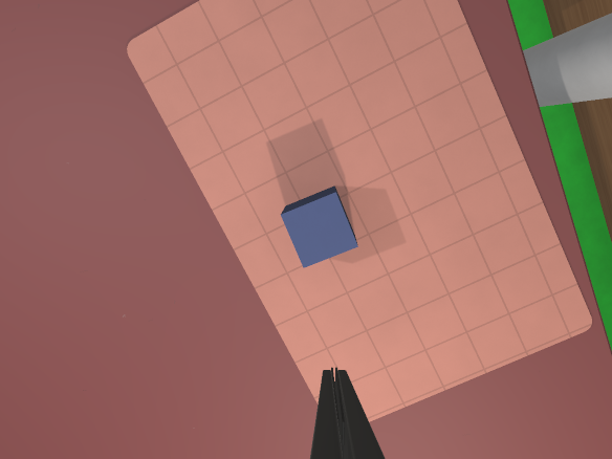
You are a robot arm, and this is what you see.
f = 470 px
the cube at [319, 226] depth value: 32.6 cm
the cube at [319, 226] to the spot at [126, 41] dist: 19.8 cm
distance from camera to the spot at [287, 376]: 39.6 cm
